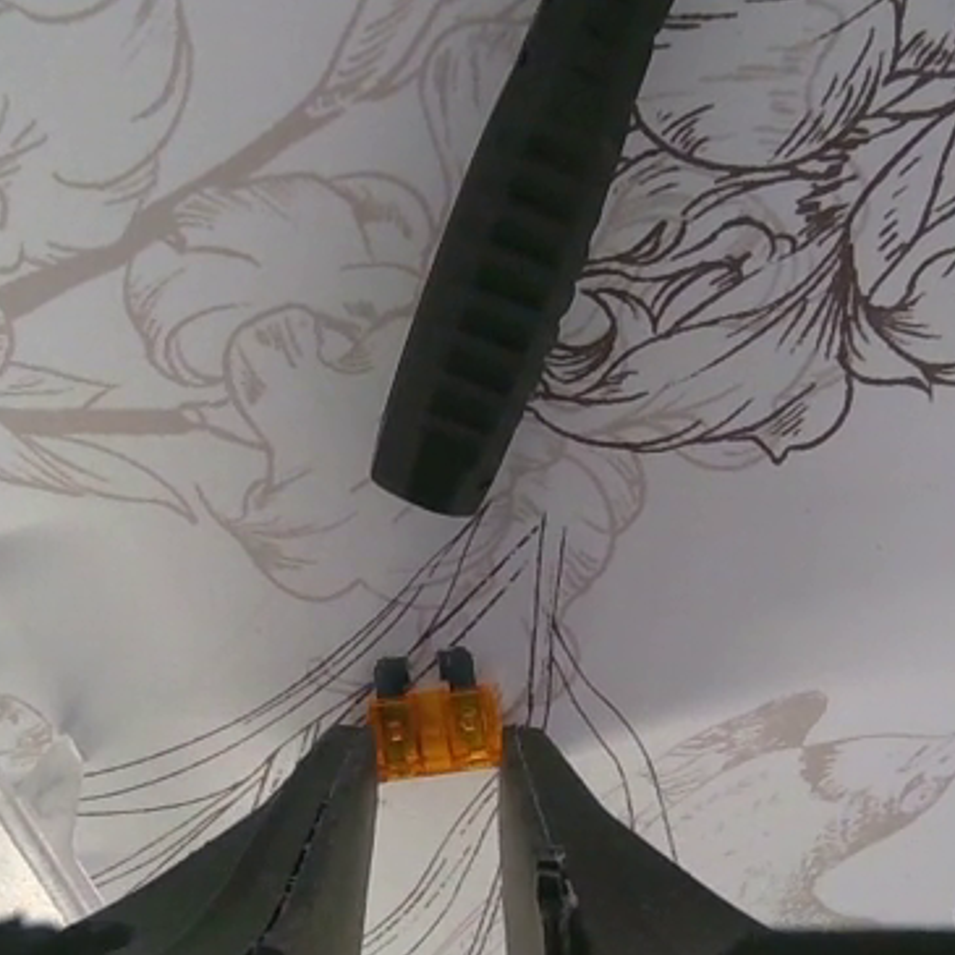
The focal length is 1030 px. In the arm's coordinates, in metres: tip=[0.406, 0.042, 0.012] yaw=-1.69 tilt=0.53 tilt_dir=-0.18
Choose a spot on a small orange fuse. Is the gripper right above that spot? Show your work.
Small orange fuse: pixel (435, 731)
Spot straight below the gripper: (408, 750)
Gap right in the image ≈ 0.003 m
Gap up in the image ≈ 0.005 m
Image right, in the arm's axes = (cos(yaw), sin(yaw)) = (cos(-1.69), sin(-1.69)) = (-0.119, -0.993)
Image up, in the arm's axes = (-sin(yaw), cos(yaw)) = (0.993, -0.119)
Move = gap right × image right + gap up × image up = 0.003 × (-0.119, -0.993) + 0.005 × (0.993, -0.119) = (0.005, -0.004) m
New position = tip + move = (0.406, 0.042) + (0.005, -0.004) = (0.411, 0.038) m
Distance to move = √(0.005² + (-0.004)²) = 0.006 m
Lined up (within 0.02 m)? 0.006 < 0.02, so yes
